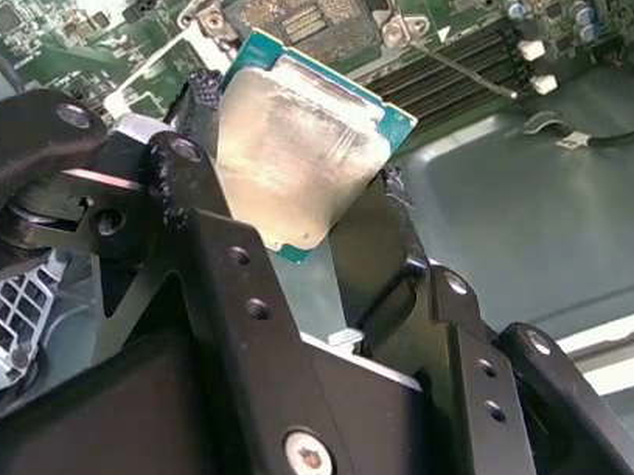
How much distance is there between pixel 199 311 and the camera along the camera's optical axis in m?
0.077

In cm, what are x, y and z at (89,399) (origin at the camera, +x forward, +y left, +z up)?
(6.3, 2.4, -1.7)

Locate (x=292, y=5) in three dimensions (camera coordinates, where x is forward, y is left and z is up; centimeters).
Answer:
(27.5, 1.1, 10.6)

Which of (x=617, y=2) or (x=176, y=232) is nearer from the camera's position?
(x=176, y=232)

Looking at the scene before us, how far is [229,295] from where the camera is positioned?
7.8 cm

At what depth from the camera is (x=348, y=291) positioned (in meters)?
0.141

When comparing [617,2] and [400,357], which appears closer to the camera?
[400,357]

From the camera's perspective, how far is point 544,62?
290mm

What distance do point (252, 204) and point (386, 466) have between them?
0.284 ft

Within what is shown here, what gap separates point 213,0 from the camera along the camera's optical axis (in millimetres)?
270

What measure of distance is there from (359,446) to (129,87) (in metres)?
0.260

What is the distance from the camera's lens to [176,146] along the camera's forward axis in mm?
110

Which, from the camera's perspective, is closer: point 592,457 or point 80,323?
point 592,457

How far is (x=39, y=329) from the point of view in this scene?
13.23 inches

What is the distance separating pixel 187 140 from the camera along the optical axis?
113 mm

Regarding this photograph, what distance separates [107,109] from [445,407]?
0.260 meters

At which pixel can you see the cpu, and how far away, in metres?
[302,142], 0.143 metres

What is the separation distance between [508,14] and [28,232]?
9.90 inches
